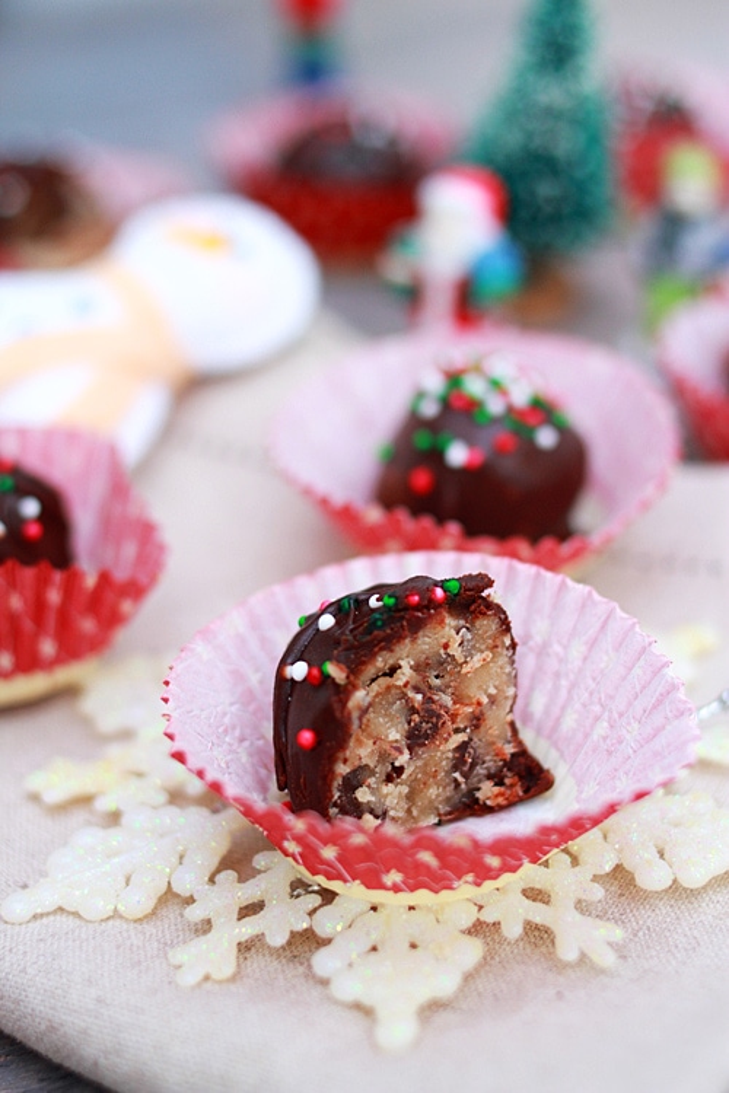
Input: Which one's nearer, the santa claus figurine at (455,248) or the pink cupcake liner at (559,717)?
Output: pink cupcake liner
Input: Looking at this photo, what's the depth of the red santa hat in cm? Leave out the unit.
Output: 38.2
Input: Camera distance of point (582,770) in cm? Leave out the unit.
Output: 25.1
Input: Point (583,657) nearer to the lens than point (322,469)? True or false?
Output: true
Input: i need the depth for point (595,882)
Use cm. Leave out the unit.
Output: 24.8
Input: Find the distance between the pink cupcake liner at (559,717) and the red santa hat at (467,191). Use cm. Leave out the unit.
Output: 15.6
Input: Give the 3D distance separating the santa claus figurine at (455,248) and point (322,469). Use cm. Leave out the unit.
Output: 7.7
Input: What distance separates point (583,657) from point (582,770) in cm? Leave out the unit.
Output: 1.5
